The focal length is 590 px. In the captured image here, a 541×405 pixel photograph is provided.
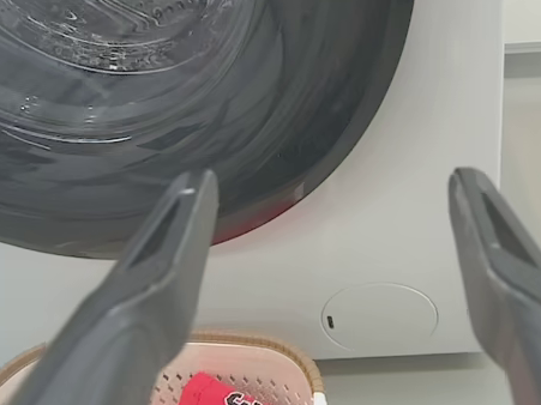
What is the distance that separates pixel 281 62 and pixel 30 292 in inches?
13.30

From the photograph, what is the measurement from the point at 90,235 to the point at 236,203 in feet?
0.39

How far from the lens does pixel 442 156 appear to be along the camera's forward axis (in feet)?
1.47

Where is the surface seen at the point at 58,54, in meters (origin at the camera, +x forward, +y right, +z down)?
(0.479, -0.163, -0.115)

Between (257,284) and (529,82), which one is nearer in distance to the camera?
(257,284)

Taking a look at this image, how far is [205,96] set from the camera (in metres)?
0.44

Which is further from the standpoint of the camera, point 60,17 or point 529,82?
point 529,82

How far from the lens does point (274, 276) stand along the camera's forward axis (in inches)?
21.14

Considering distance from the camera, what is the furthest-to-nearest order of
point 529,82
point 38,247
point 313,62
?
1. point 529,82
2. point 38,247
3. point 313,62

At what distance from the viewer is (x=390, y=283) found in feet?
1.74

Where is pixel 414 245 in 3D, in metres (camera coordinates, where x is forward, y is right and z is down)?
(0.502, 0.124, 0.037)

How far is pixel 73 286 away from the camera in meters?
0.57

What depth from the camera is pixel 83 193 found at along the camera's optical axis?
477 mm

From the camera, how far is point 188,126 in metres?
0.45

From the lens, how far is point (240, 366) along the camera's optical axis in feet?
1.67

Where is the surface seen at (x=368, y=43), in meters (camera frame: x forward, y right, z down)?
(0.373, 0.063, -0.103)

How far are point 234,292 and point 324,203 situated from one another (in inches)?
5.22

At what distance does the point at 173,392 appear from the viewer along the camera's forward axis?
54.4 cm

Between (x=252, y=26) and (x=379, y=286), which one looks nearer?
(x=252, y=26)

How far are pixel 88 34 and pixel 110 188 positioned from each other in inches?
4.73

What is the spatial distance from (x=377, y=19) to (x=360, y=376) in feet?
1.30

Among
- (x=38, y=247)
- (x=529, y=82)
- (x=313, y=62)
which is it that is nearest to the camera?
(x=313, y=62)

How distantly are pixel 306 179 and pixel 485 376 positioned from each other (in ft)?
1.02
